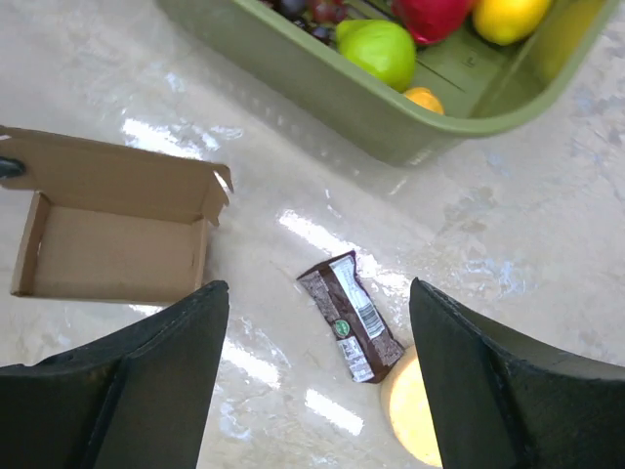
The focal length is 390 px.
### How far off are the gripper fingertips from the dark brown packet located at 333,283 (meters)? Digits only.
0.212

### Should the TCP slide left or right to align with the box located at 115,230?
left

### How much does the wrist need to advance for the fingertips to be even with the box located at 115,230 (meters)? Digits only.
0.141

